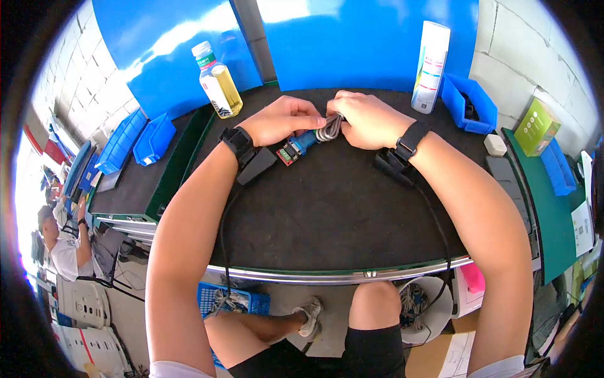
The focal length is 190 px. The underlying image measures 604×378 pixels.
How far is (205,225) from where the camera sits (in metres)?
0.23

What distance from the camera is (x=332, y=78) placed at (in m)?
0.40

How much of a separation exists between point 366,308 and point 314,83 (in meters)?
0.57

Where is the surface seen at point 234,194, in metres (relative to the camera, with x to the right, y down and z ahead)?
(-0.121, 0.005, 0.283)

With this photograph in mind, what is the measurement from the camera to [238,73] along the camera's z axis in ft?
1.37

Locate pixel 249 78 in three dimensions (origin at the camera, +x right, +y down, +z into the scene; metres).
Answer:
(-0.163, -0.289, 0.418)

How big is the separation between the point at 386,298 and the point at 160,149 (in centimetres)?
71.4

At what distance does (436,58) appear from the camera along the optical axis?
23.2 centimetres

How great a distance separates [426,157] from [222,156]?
0.903ft

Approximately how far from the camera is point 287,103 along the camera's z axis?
301mm

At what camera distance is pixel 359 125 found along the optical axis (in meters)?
0.26

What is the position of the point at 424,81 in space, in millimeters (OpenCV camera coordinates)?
(215, -210, 284)

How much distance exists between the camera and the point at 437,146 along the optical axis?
19.6 cm

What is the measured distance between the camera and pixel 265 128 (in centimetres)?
27.9

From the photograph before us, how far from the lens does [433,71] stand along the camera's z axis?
10.04 inches
